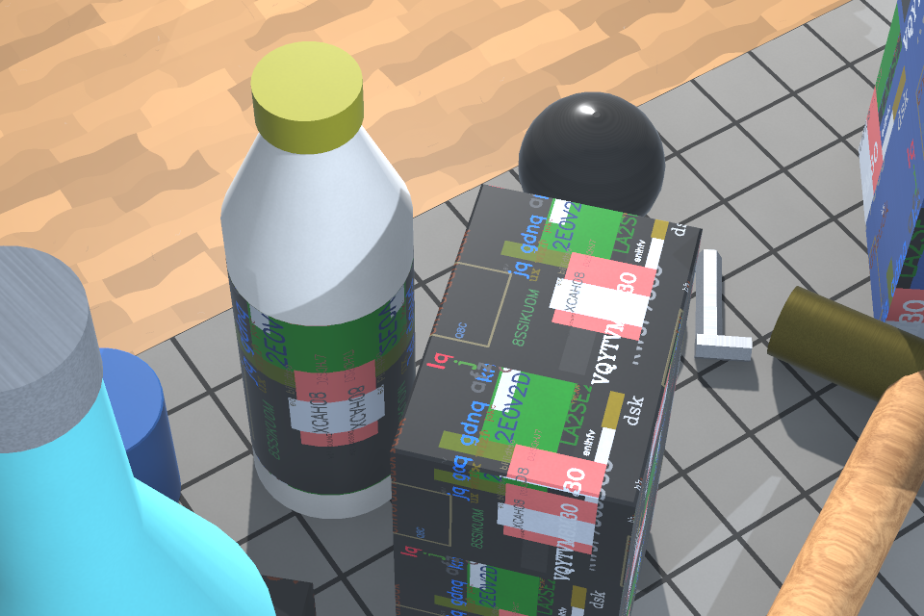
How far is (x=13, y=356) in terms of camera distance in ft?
0.981

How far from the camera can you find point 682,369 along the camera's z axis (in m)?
0.670

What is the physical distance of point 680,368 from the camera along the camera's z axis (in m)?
0.671

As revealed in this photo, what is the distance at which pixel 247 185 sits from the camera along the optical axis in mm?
529

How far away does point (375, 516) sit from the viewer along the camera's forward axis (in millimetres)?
632

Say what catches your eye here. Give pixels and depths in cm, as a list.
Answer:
- ball (594, 154): 66.6 cm
- box (541, 412): 46.8 cm

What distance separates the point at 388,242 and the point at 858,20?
0.322 m

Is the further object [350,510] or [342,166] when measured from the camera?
[350,510]

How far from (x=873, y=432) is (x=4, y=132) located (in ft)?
3.572

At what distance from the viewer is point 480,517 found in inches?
18.68

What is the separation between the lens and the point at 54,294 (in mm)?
307

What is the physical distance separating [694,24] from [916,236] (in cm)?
105.5

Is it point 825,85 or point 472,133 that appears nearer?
point 825,85

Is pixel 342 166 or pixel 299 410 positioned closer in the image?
pixel 342 166

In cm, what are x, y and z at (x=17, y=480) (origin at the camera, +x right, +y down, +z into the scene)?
(-7.4, 2.9, 31.5)

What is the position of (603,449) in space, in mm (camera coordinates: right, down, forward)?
(35, 35, 462)

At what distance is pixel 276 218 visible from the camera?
0.524 metres

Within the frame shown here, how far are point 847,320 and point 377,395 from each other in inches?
6.87
